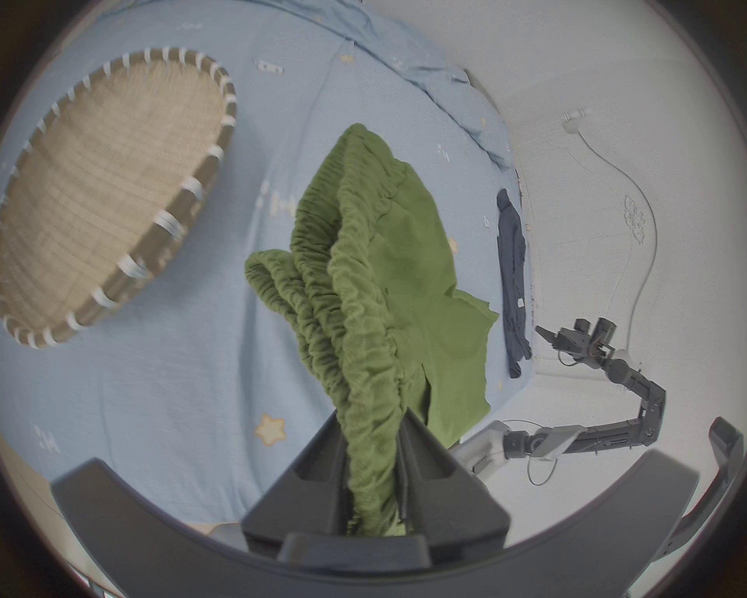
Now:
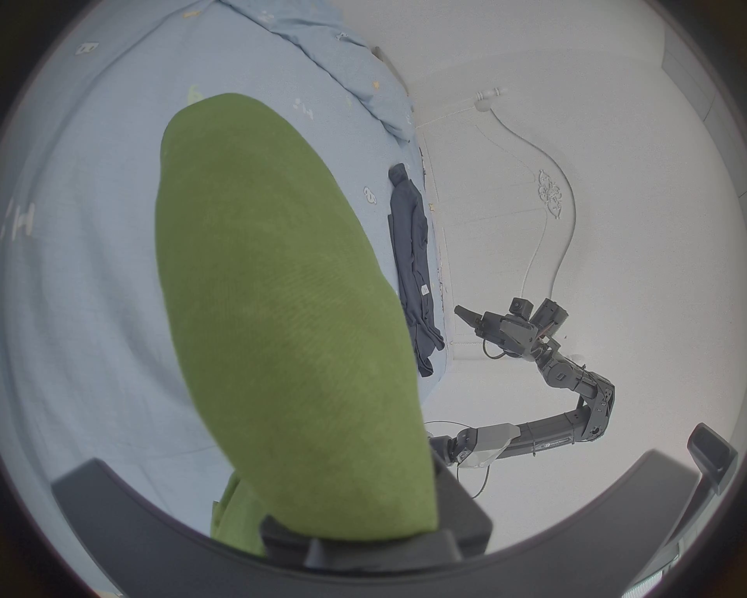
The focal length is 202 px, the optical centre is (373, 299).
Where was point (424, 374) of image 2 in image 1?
[513, 375]
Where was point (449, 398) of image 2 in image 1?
[525, 410]
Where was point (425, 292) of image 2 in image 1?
[520, 305]
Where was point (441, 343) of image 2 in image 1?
[528, 353]
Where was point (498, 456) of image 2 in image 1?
[564, 451]
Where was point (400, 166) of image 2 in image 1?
[504, 192]
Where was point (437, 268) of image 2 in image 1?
[530, 284]
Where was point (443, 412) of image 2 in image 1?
[516, 423]
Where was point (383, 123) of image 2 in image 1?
[489, 153]
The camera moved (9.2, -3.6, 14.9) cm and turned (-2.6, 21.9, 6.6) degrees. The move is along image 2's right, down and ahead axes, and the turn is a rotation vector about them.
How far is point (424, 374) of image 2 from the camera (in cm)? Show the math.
Same point in image 1: (513, 375)
Lens distortion: too large to triangulate
Estimated depth ≈ 55.9 cm
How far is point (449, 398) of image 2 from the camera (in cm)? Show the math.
Same point in image 1: (525, 410)
Lens distortion: too large to triangulate
Estimated depth ≈ 83.8 cm
